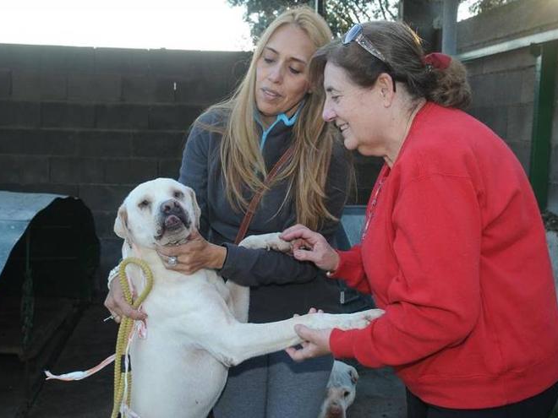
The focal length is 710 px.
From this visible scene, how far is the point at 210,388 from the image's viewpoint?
2.49 m

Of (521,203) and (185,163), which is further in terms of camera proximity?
(185,163)

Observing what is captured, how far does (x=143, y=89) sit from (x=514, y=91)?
11.6 feet

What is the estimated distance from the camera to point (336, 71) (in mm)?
1963

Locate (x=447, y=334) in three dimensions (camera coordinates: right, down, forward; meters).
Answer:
(0.39, 0.29, 1.67)

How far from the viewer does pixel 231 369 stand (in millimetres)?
2595

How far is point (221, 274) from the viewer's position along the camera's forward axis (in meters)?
2.45

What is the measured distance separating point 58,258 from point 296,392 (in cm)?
422

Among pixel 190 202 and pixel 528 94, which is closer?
pixel 190 202

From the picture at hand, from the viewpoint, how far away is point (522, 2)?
4.82 meters

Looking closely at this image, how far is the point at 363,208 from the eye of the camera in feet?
19.6

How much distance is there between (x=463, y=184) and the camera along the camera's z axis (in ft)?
5.38

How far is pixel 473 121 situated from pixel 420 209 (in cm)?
35

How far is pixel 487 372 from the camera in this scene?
1.78 meters

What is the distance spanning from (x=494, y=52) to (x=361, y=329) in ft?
12.5

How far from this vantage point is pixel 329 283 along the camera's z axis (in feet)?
8.96

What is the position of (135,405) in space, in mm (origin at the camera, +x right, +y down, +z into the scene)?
(-512, 704, 2530)

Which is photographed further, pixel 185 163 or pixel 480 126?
pixel 185 163

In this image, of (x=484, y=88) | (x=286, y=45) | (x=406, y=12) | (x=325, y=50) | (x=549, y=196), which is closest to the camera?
(x=325, y=50)

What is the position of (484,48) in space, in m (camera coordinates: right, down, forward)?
(1.51, -1.18, 5.30)

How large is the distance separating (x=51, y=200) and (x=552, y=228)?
318 centimetres

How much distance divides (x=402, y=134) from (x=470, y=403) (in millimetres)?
714

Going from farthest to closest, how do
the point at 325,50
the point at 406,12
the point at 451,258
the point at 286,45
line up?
the point at 406,12, the point at 286,45, the point at 325,50, the point at 451,258
